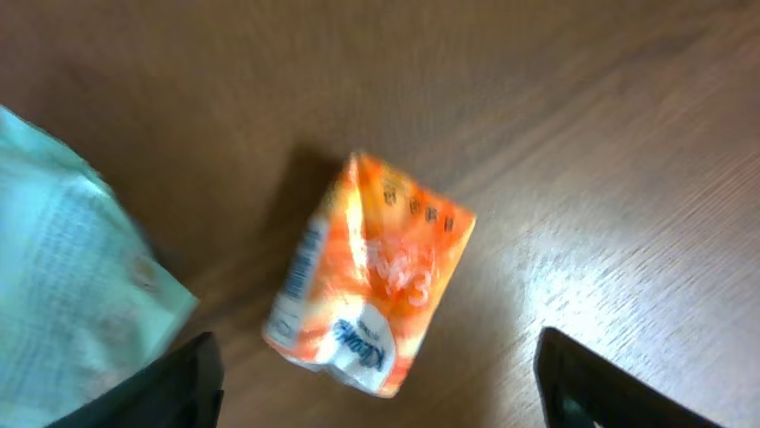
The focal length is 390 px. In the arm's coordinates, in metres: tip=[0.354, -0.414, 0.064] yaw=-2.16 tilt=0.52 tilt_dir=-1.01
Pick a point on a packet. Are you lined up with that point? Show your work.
Packet: pixel (381, 247)
Going straight down, the gripper lands at: (352, 312)
Error right in the image ≈ 0.009 m
Error up in the image ≈ 0.022 m
Image right, in the arm's axes = (cos(yaw), sin(yaw)) = (cos(-2.16), sin(-2.16)) = (-0.556, -0.831)
Image up, in the arm's axes = (-sin(yaw), cos(yaw)) = (0.831, -0.556)
Move = error right * image right + error up * image up = 0.009 * (-0.556, -0.831) + 0.022 * (0.831, -0.556) = (0.013, -0.020) m
Goal = tip + move = (0.354, -0.414) + (0.013, -0.020) = (0.367, -0.434) m
Distance to move = sqrt(0.013^2 + (-0.020)^2) = 0.024 m
Lined up (within 0.02 m)? 0.024 >= 0.02, so no
